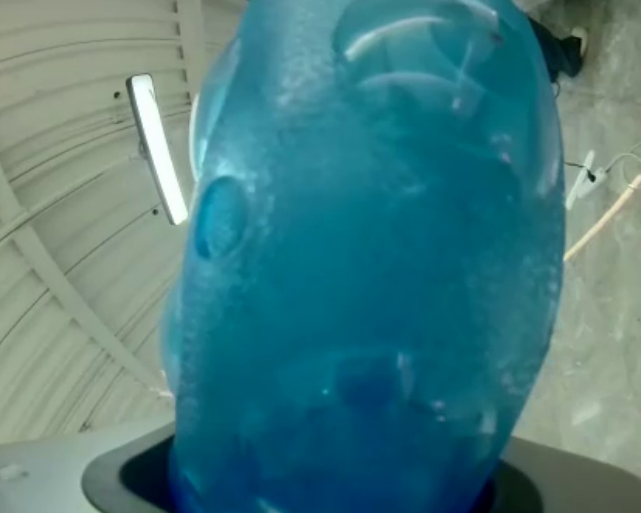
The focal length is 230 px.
Using depth, how far is the point at [146, 236] from the point at [173, 273] in centimetres? Round it. Reply in plain English. Close to 52 cm.
Using depth, how far is the point at [169, 158] from the point at [188, 172] in centimetres? Round it. Reply in plain English. Close to 66 cm.
Using depth, how far is the point at [159, 174] from the point at [123, 316] in centimetres? Round it. Reply in plain English. Close to 123 cm.
Find the distance between the point at [159, 174] and the camera. (Unit: centimetres) Round it. Reply in plain English. I'd say 151 cm.
Depth to the point at [188, 172], please. (Unit: centimetres) Round it. Reply in plain English. That's 221 cm.
I'd like the distance from the camera to the point at [169, 158]. (Unit: centimetres) Round it. Reply in plain English. Around 159 cm.
